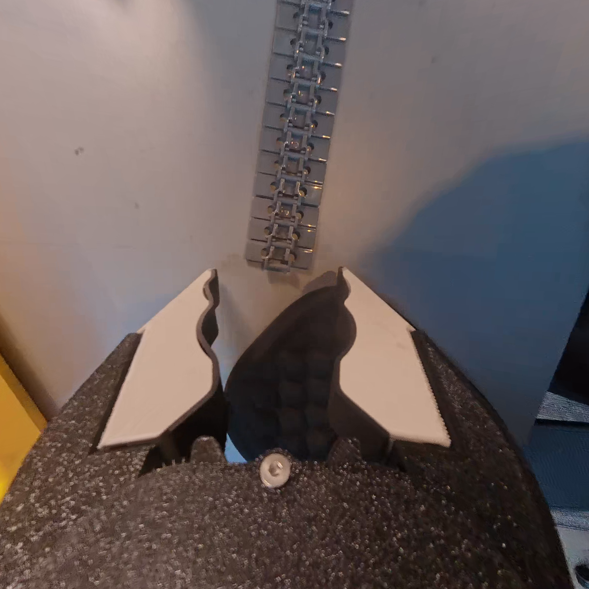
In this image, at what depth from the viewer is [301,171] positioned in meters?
0.15

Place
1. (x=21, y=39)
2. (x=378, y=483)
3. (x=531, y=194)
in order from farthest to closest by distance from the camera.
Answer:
(x=531, y=194) → (x=21, y=39) → (x=378, y=483)

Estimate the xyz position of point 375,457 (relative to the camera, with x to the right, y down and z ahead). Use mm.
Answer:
(20, 41, 68)

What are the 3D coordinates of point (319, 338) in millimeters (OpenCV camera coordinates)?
(13, 25, 149)

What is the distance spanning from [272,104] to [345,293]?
4.36 inches

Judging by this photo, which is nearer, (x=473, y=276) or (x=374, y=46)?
(x=374, y=46)

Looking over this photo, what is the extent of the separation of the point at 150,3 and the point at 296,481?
0.21 metres

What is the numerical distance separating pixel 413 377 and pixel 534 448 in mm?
312

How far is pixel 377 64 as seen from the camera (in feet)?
0.50

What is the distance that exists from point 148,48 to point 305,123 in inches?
3.45

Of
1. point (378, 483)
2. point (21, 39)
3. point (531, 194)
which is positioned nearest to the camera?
point (378, 483)

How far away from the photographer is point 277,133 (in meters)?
0.15

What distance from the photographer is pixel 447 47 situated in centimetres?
15.6

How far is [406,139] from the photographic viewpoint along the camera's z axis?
0.16m

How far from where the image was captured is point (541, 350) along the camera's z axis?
0.19 metres

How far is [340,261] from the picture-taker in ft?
0.54

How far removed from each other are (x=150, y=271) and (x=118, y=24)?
123mm

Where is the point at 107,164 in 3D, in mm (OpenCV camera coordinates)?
(-100, -69, 141)

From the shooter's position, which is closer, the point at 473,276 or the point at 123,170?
the point at 123,170

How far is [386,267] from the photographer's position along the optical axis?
0.17m

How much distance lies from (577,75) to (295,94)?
0.544 feet

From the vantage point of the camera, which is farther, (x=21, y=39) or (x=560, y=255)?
(x=560, y=255)

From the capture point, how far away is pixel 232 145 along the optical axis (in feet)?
0.49
